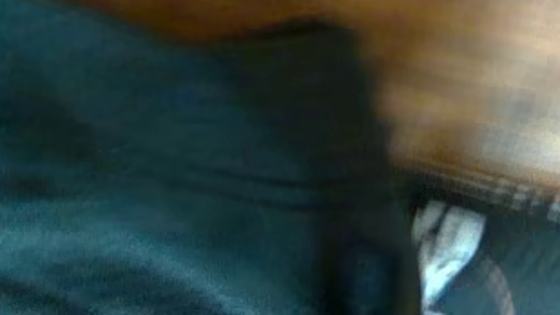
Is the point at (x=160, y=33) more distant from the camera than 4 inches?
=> no
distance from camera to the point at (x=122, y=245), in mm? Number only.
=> 92
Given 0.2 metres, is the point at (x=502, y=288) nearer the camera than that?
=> yes
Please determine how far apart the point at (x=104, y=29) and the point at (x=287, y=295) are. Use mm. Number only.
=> 45
